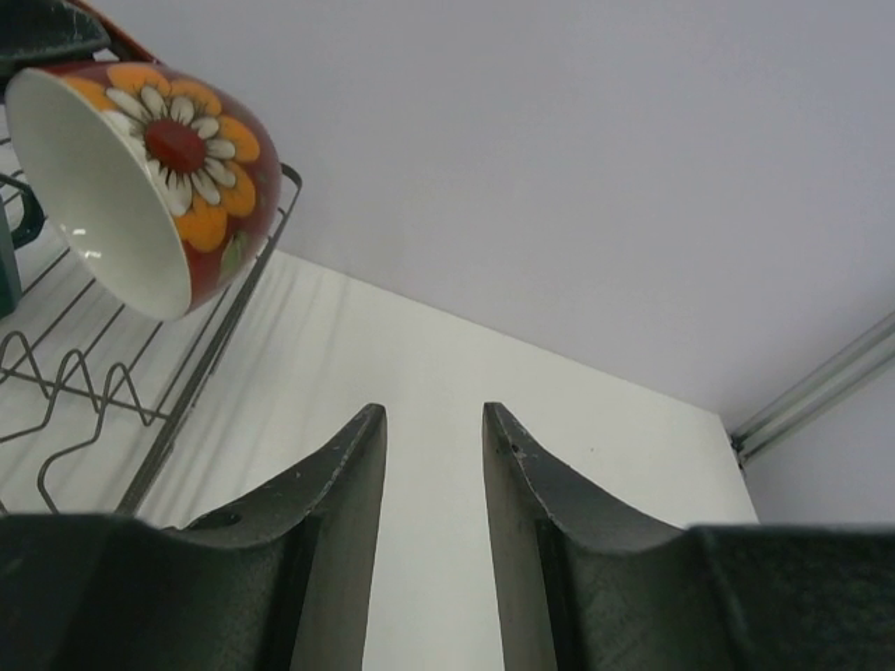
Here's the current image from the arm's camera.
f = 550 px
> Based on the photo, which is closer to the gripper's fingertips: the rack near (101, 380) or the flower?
the flower
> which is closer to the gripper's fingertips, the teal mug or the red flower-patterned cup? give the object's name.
the red flower-patterned cup
